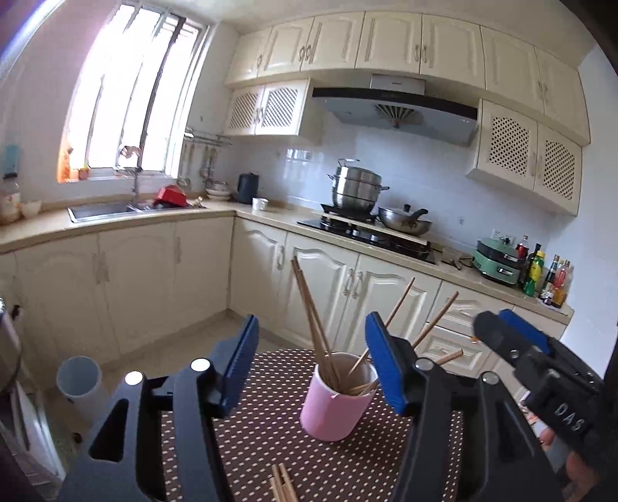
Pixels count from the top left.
Prompt: How far off is the brown polka-dot tablecloth at (263, 444) from the pink cup at (334, 409)?
Response: about 4.8 inches

Prompt: Is it the case that the pink cup at (334, 409) lies farther from the camera than pixel (114, 199)?
Response: no

Prompt: Tell me whether the brown polka-dot tablecloth at (263, 444) is closer to the camera than pixel (129, 251).
Response: yes

Prompt: If I'm looking through this camera, how far away is pixel (228, 246)?
Response: about 60.6 inches

